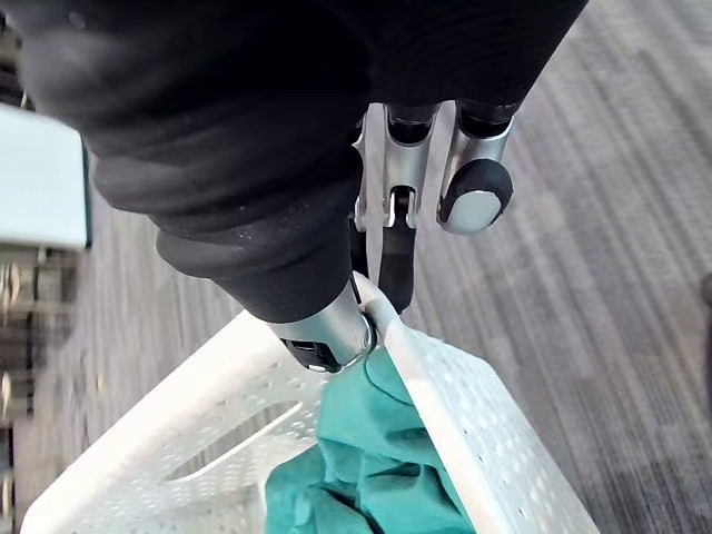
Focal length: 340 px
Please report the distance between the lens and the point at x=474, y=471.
Roughly 7.7 centimetres.
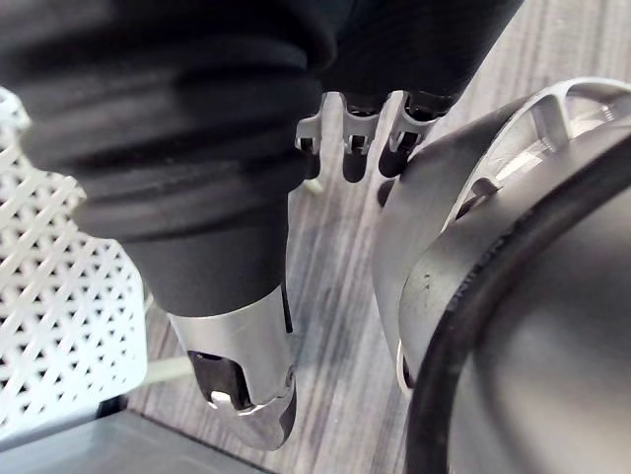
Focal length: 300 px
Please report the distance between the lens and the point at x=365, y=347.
Roughly 54.8 centimetres.
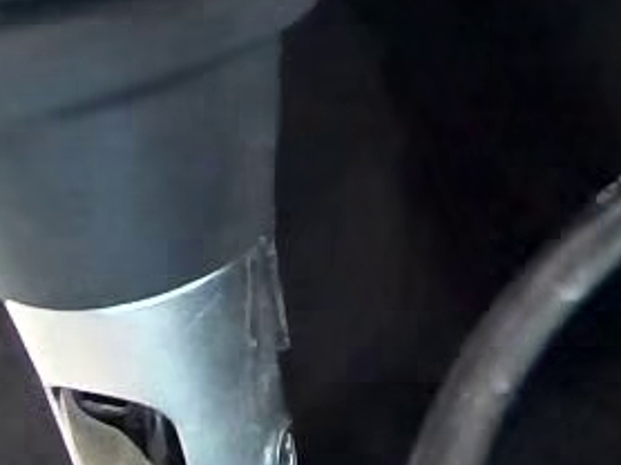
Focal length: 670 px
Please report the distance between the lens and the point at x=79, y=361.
Roughly 6.7 centimetres.
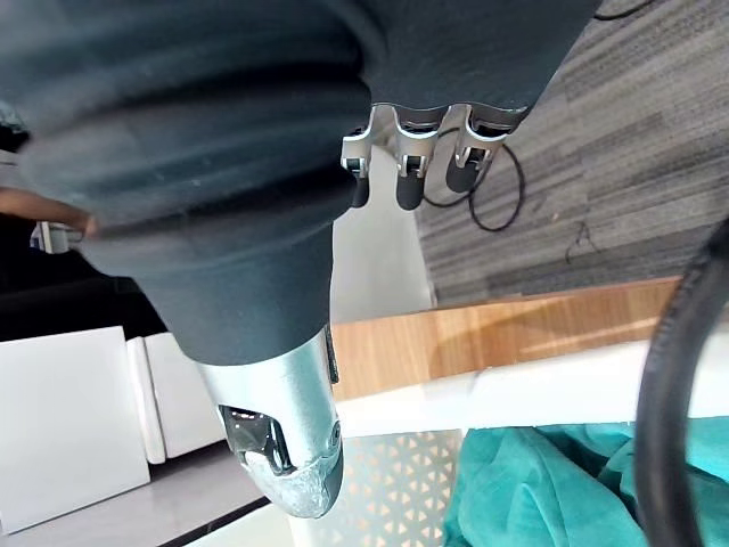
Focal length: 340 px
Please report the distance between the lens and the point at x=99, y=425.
Roughly 40.6 centimetres.
